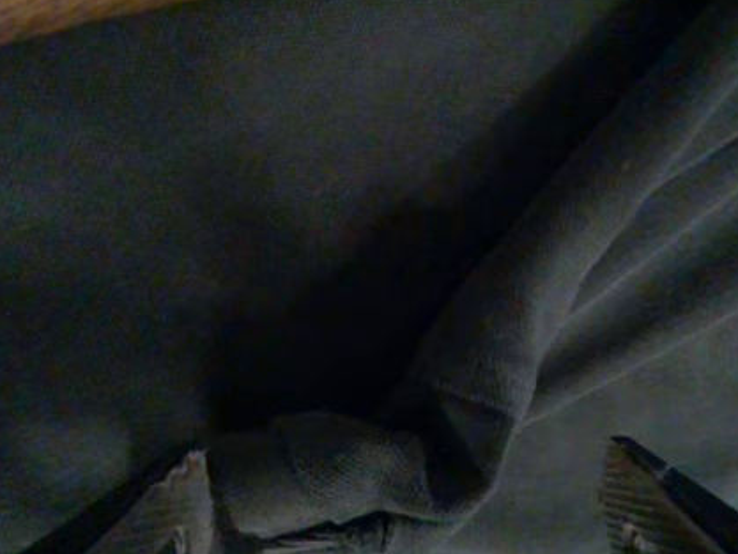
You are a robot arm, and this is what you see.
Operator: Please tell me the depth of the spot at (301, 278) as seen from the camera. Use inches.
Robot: 4.9 inches, roughly.
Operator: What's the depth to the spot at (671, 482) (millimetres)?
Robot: Estimated at 73 millimetres.
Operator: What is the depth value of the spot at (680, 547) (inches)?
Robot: The camera is 2.7 inches from the spot at (680, 547).
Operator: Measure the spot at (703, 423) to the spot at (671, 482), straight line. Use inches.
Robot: They're about 4.9 inches apart.
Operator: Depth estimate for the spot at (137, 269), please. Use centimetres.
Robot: 11.7 centimetres.
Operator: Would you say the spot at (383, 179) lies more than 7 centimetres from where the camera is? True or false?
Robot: True.
